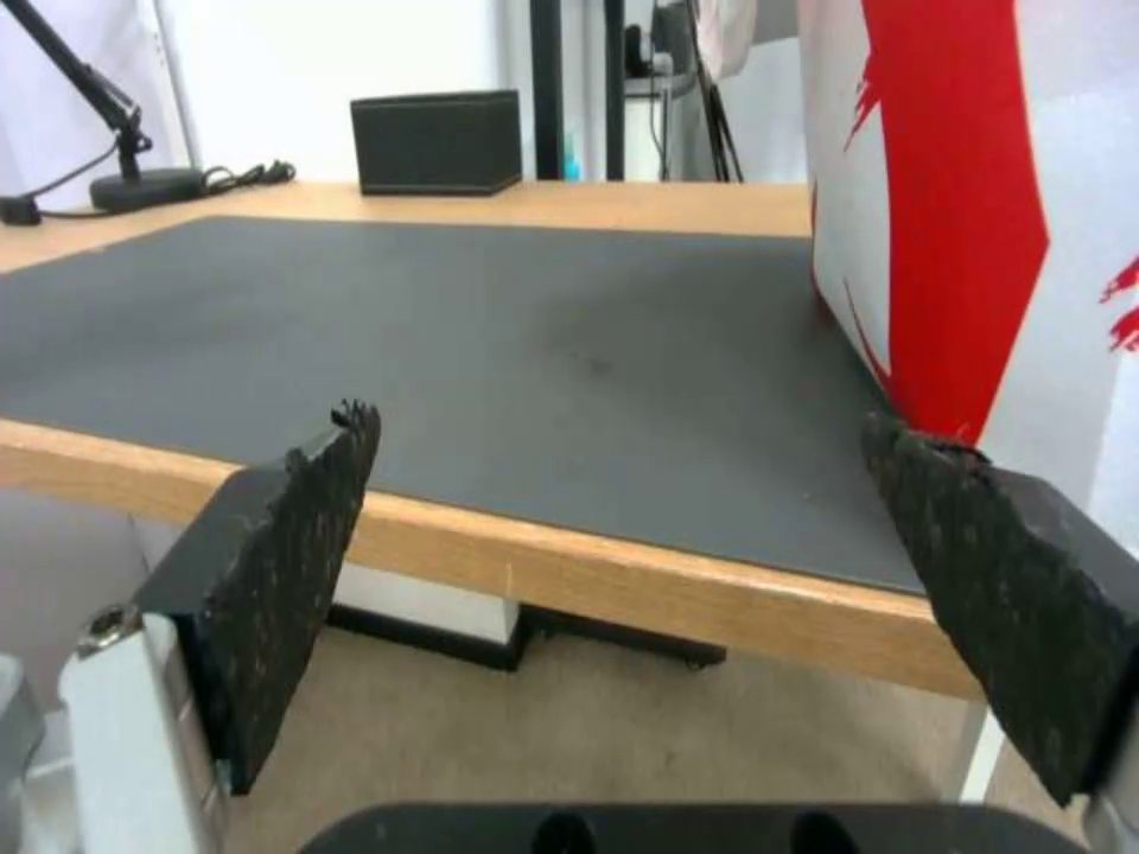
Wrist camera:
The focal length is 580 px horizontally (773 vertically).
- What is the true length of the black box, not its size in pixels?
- Roughly 22.5 cm.
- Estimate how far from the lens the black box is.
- That's 76.1 cm.
